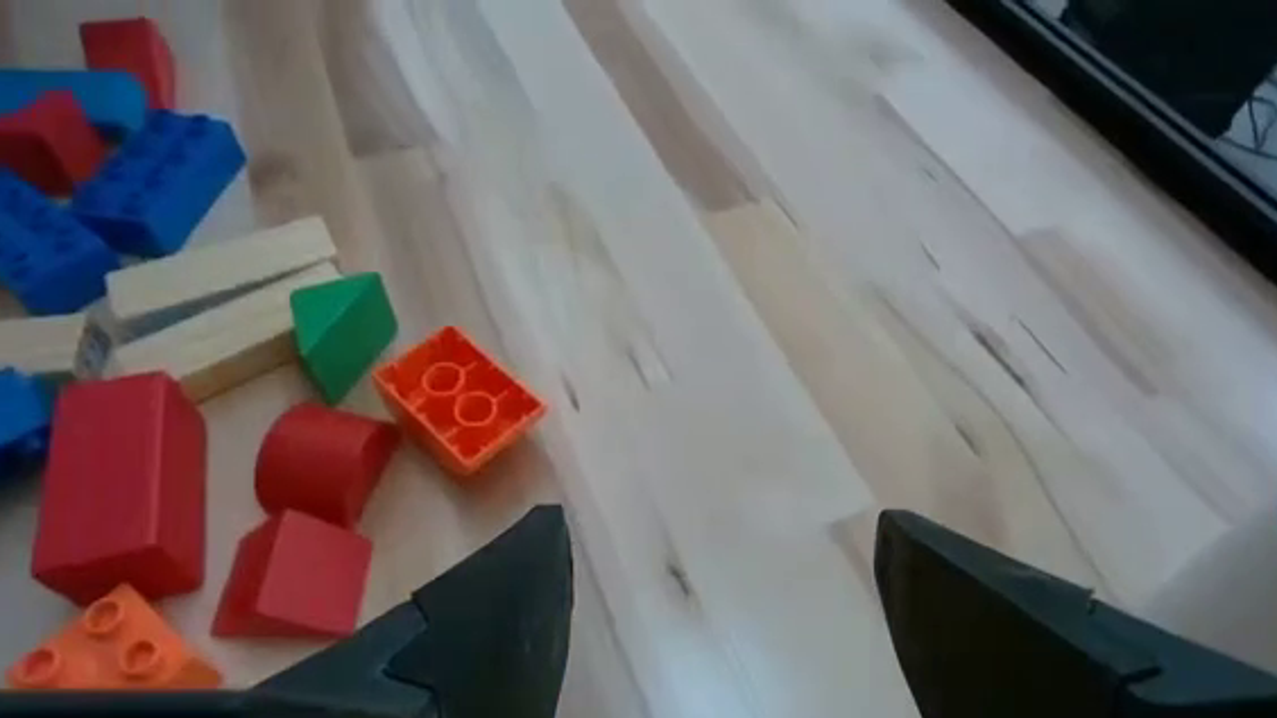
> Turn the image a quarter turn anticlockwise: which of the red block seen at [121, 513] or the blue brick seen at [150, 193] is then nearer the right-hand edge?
The red block
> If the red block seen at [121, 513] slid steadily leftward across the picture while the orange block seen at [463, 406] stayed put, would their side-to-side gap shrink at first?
No
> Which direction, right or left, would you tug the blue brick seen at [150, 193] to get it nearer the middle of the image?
Right
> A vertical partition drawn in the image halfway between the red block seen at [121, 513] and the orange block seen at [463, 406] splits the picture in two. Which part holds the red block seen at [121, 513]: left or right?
Left
